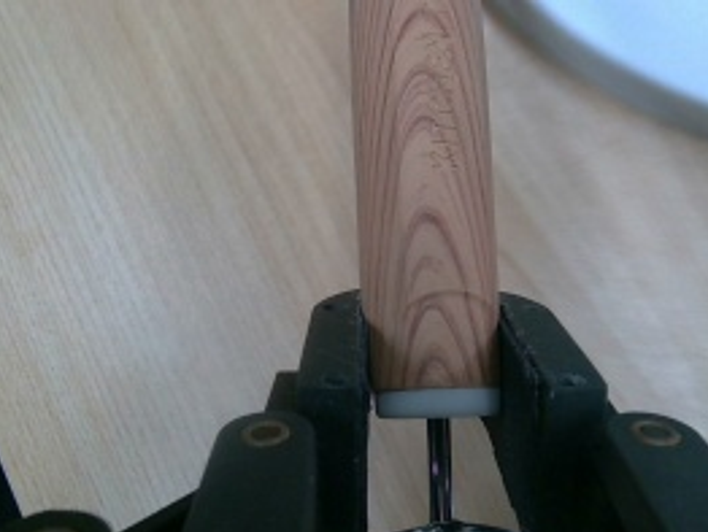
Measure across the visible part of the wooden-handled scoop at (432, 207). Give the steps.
Physical size ≈ 2.1 cm
Endpoints: (360, 211), (490, 204)
Size in the image = √((490 − 360)² + (211 − 204)²) = 130 px
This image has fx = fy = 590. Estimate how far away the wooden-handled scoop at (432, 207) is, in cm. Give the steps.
Distance from the camera = focal length × physical size ÷ size in the image = 590 × 2.1 ÷ 130 = 9.5 cm
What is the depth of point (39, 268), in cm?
14.6
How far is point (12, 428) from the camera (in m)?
0.144
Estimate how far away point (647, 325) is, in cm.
12.5
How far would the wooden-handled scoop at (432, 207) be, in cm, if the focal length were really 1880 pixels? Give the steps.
Distance from the camera = focal length × physical size ÷ size in the image = 1880 × 2.1 ÷ 130 = 30.4 cm
